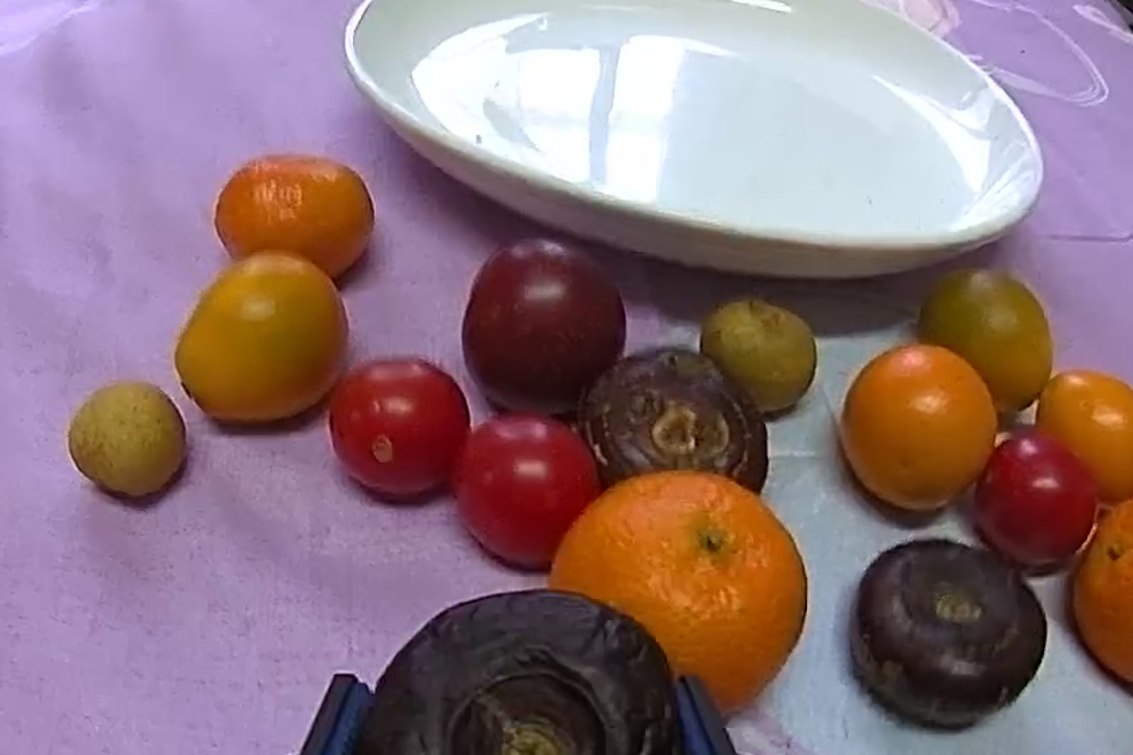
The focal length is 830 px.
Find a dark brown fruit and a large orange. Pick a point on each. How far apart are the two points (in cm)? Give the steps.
Dark brown fruit: at (664, 406), depth ≈ 17.1 cm
Large orange: at (687, 552), depth ≈ 13.1 cm
Offset across the image ≈ 2.8 cm
Depth offset = 17.1 - 13.1 = 4.0 cm
Total distance = sqrt(offset across the image^2 + depth offset^2) = sqrt(2.8^2 + 4.0^2) = 4.9 cm
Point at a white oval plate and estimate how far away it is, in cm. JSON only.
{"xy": [643, 96], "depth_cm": 28.4}
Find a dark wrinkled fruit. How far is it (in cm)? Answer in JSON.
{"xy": [515, 752], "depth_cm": 10.1}
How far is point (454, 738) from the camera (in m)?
0.102
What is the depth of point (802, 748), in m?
0.147
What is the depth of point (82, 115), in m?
0.277
